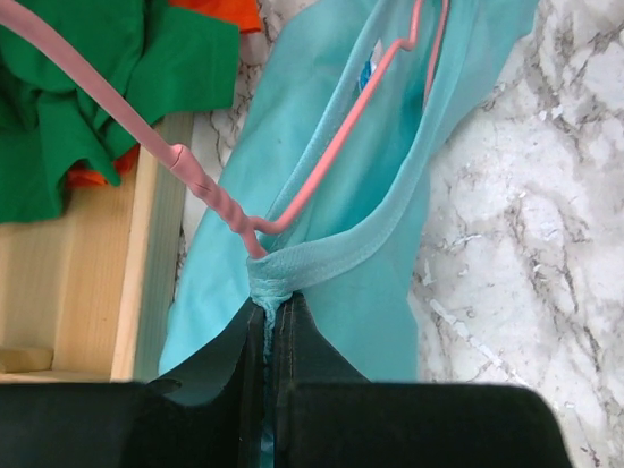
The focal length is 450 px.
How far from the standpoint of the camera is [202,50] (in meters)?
0.322

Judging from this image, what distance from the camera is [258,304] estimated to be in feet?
0.424

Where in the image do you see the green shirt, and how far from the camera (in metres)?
(20, 118), 0.375 metres

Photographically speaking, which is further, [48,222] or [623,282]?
[48,222]

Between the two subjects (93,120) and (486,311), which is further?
(93,120)

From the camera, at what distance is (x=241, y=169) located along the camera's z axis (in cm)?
32.4

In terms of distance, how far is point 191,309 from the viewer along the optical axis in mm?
324

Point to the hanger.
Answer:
[211, 194]

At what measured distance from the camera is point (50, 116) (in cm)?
34.2

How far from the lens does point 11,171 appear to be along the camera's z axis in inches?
14.78

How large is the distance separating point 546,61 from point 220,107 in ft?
0.850

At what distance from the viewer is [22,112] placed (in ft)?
1.220

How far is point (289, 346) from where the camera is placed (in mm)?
96

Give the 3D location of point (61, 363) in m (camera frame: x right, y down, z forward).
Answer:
(-0.202, 0.104, 0.346)

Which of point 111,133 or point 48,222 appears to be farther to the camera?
point 48,222

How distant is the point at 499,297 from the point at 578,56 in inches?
7.98

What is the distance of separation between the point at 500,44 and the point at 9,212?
0.408m

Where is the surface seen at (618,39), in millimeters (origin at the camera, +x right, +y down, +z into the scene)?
(238, -151, 356)

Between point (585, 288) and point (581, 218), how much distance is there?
0.168 ft
